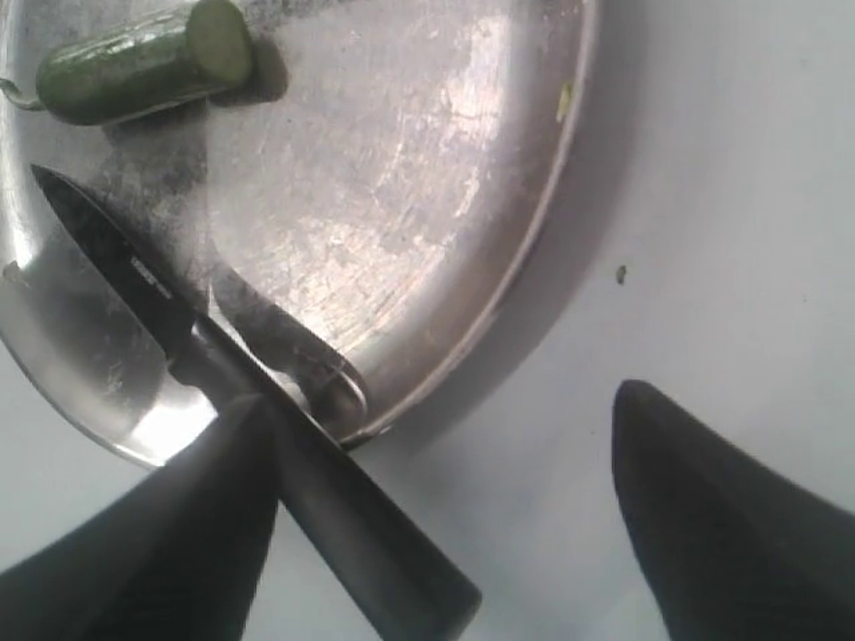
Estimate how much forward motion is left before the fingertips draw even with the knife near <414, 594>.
0.7 centimetres.
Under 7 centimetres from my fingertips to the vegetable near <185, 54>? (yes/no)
No.
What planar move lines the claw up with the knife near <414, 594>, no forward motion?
0.4 centimetres left, 3.5 centimetres down.
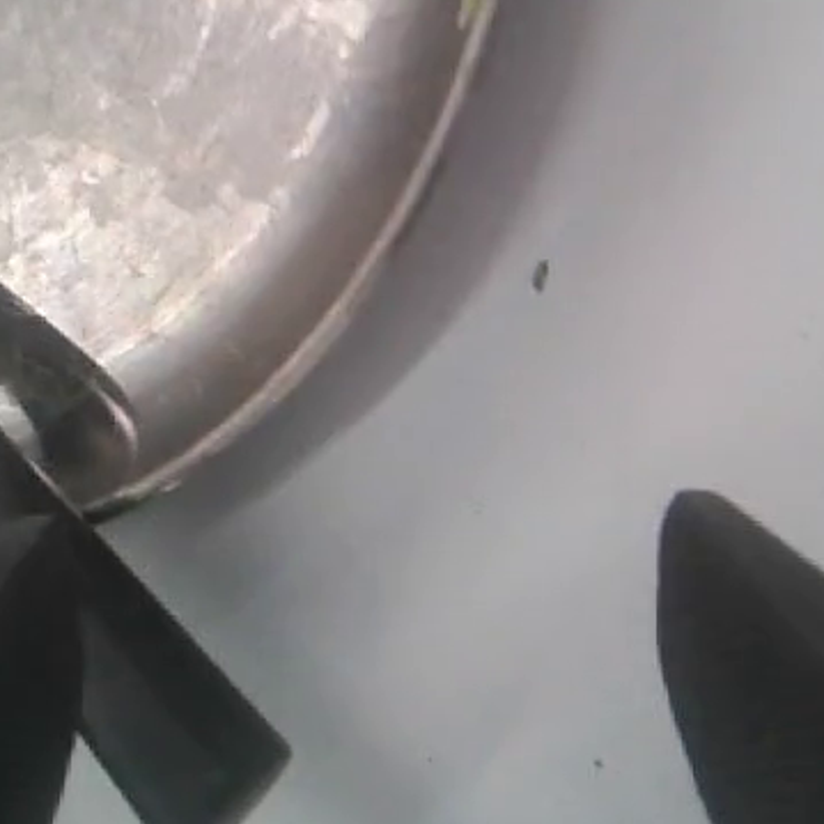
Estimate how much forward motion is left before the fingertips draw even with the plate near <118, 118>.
9.6 centimetres.
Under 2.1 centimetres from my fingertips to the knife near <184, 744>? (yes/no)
No.
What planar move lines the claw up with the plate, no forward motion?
3.8 centimetres left, 4.0 centimetres up.
